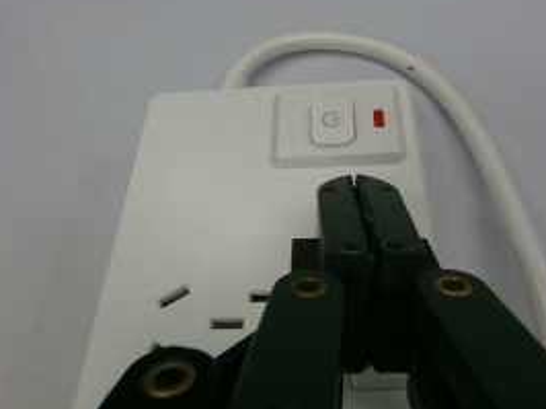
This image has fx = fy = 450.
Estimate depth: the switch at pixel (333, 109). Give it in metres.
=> 0.134 metres
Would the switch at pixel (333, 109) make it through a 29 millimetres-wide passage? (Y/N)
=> Y
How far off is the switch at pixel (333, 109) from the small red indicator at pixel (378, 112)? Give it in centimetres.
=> 1.3 centimetres
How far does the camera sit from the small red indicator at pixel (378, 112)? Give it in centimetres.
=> 13.3 centimetres
